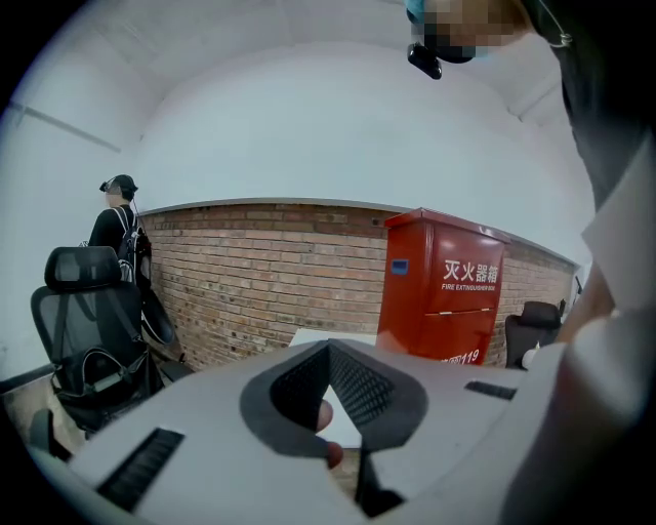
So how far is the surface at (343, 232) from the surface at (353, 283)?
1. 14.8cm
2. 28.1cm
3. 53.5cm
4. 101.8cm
2
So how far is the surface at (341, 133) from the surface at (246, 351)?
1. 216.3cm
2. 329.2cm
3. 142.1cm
3
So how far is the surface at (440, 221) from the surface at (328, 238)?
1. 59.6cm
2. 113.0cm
1
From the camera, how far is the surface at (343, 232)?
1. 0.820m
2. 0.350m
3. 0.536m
1
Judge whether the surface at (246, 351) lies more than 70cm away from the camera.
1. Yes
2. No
1
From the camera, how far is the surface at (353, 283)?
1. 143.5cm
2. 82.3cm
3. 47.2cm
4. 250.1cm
2
